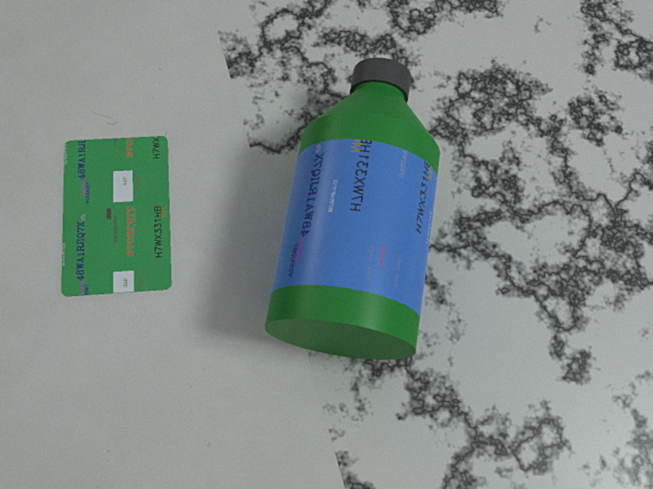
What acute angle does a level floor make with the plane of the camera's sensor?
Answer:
20 degrees
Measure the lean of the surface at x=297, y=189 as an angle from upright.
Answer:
24 degrees
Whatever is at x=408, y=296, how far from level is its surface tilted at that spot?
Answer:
47 degrees
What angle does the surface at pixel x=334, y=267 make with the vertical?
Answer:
74 degrees
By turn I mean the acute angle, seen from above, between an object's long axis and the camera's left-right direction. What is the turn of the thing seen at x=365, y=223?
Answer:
81 degrees
